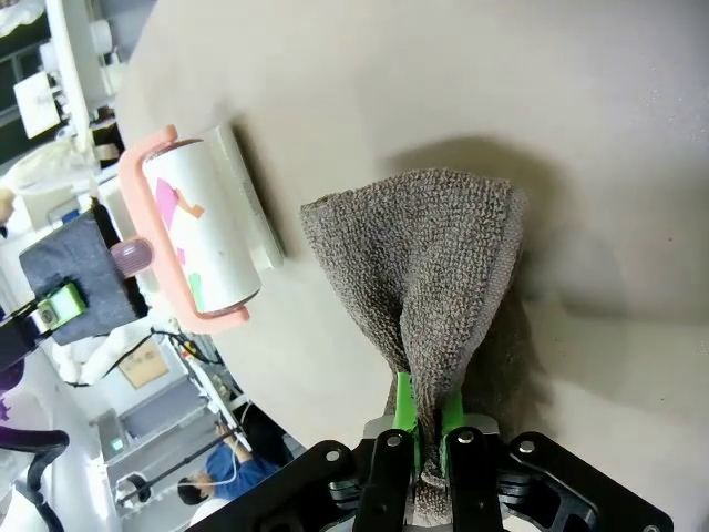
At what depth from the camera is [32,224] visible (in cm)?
396.6

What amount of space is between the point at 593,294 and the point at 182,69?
31.4cm

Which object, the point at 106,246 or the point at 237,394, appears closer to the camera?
the point at 106,246

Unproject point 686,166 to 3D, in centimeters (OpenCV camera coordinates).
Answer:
(8.5, -2.8, 7.3)

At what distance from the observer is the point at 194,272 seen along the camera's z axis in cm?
22.8

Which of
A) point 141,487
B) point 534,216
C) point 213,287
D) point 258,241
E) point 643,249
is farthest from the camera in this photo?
point 141,487

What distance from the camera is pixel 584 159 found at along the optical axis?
0.319 feet

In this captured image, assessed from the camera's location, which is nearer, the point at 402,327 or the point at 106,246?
the point at 402,327

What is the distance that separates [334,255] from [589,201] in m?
0.08

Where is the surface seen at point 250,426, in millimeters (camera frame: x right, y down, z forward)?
(-561, 852, 2179)

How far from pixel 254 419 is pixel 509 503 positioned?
231.6 centimetres

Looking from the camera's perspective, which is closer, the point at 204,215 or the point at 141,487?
the point at 204,215

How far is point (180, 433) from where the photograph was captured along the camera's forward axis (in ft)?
13.69

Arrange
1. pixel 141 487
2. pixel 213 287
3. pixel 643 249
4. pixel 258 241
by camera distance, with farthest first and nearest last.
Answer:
pixel 141 487 → pixel 258 241 → pixel 213 287 → pixel 643 249

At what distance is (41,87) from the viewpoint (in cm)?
292.3

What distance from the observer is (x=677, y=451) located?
104mm

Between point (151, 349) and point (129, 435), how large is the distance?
2728mm

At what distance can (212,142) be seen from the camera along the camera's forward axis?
236mm

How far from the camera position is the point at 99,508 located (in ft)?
10.34

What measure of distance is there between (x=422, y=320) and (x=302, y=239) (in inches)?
5.80

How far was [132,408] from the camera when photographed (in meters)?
4.60

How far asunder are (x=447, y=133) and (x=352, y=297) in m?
0.07

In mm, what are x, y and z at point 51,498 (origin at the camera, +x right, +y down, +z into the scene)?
(-2584, 1915, 2439)
